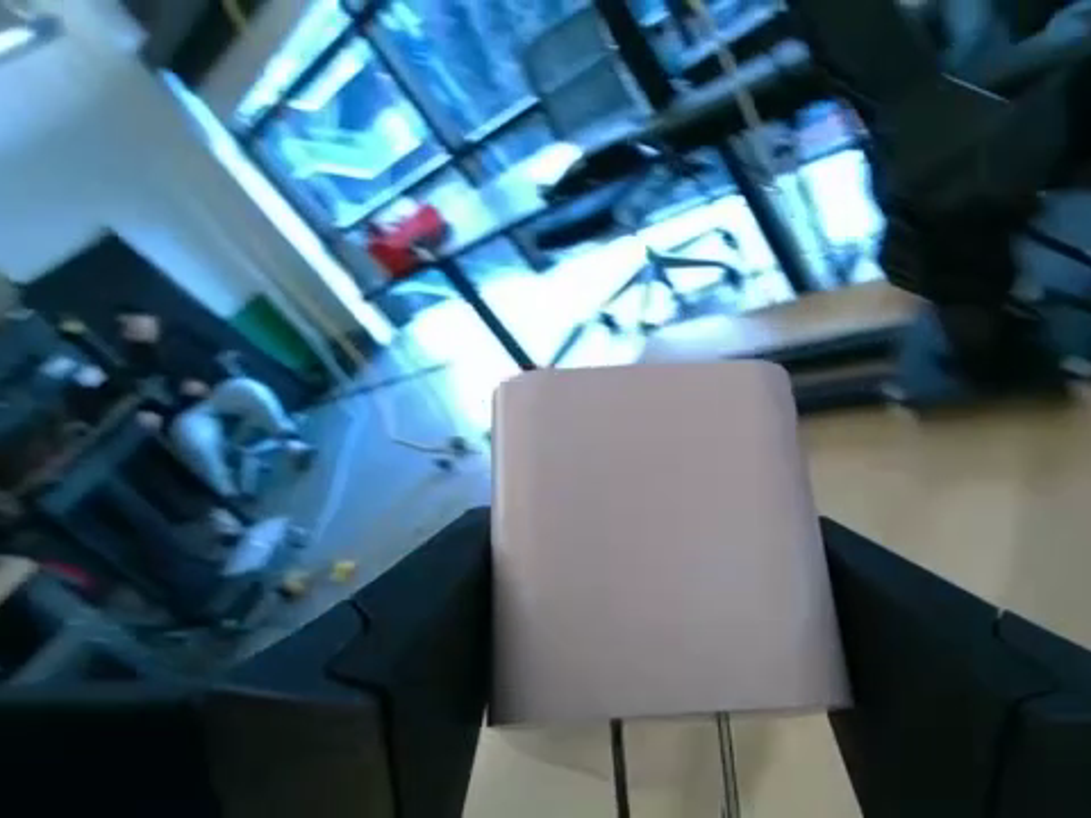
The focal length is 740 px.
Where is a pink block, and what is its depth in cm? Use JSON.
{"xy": [667, 546], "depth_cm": 8.9}
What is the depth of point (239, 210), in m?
5.01
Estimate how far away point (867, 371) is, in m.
0.54
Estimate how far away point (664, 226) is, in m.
3.34
